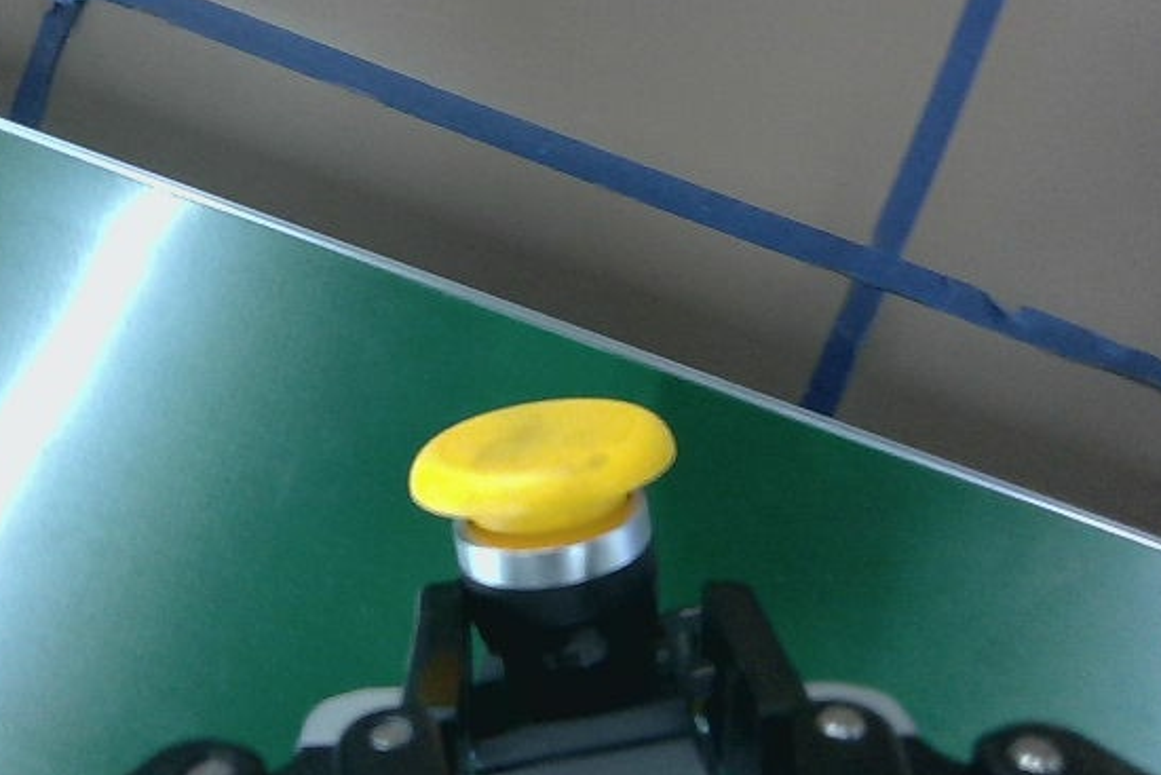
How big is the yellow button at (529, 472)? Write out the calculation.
Physical size ~ 4.1 cm
Opposite edges: (409, 482), (672, 462)
Size in pixels = sqrt((672 - 409)**2 + (482 - 462)**2) = 264 px
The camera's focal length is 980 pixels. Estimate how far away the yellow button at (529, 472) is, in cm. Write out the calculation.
Distance = focal length * physical size / size in pixels = 980 * 4.1 / 264 = 15.2 cm
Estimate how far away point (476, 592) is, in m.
0.149
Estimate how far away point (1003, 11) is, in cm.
27.3
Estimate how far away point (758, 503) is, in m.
0.214
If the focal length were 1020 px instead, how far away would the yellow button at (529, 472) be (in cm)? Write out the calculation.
Distance = focal length * physical size / size in pixels = 1020 * 4.1 / 264 = 15.8 cm
